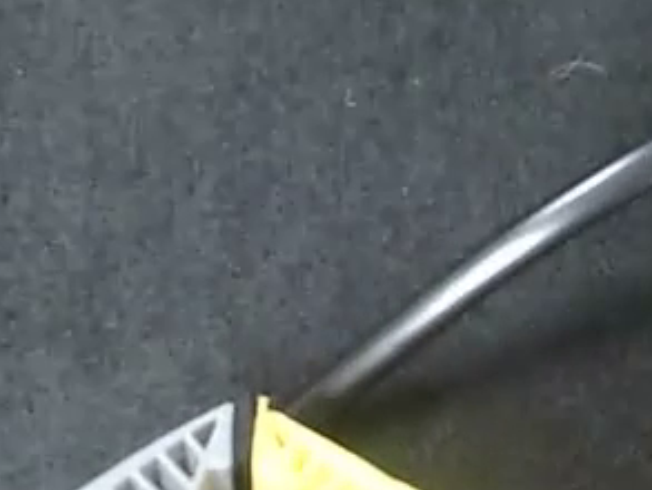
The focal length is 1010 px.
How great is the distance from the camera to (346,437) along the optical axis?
135mm

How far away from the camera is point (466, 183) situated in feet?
0.453

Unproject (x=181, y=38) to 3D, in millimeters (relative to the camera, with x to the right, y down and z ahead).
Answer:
(-20, -29, 141)

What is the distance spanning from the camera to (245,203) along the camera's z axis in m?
0.138

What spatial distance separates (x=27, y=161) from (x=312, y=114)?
40mm

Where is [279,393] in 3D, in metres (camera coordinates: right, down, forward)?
(-0.006, 0.020, 0.136)

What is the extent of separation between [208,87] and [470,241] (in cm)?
4.2

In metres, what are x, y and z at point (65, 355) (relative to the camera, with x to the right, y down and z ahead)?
(-0.035, 0.015, 0.137)

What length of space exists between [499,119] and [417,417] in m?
0.042

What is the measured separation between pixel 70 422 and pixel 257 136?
0.046 metres

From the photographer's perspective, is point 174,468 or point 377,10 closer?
point 174,468

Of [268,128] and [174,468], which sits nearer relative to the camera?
[174,468]

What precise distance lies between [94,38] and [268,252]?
39 mm

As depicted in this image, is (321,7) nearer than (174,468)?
No

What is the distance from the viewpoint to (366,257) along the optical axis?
137mm

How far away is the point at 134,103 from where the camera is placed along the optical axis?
14.0cm

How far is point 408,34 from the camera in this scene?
140mm

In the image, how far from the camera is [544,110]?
13.9 cm

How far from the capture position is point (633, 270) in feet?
0.449

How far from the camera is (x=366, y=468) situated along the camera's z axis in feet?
0.359

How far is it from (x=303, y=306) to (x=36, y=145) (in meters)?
0.043
